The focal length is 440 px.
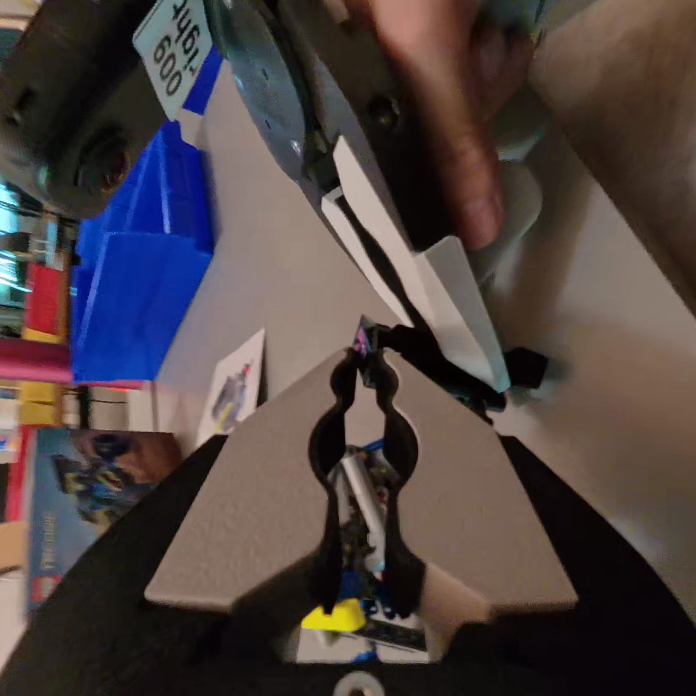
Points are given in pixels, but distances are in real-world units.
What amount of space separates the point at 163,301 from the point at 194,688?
53.3 centimetres

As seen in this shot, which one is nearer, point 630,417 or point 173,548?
point 173,548

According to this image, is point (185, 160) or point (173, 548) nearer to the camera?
point (173, 548)

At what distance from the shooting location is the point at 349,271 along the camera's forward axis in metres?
0.285

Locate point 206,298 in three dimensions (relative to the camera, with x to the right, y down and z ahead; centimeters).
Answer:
(-15.6, -5.2, 50.8)

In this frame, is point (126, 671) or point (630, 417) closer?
point (126, 671)

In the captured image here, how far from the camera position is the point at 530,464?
0.282 ft

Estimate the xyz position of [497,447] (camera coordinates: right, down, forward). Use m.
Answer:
(0.032, 0.021, 0.090)

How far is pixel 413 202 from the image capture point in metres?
0.131

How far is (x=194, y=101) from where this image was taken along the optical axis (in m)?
0.677

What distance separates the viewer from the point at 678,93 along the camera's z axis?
0.663 ft

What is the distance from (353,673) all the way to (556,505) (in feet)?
0.155

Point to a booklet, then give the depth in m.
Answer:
(235, 385), 0.389 m

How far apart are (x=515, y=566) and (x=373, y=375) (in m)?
0.076

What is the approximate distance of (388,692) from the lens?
0.152ft

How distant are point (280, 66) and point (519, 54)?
84 millimetres

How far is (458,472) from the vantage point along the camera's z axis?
0.084 metres

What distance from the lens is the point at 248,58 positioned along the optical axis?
15.5 centimetres
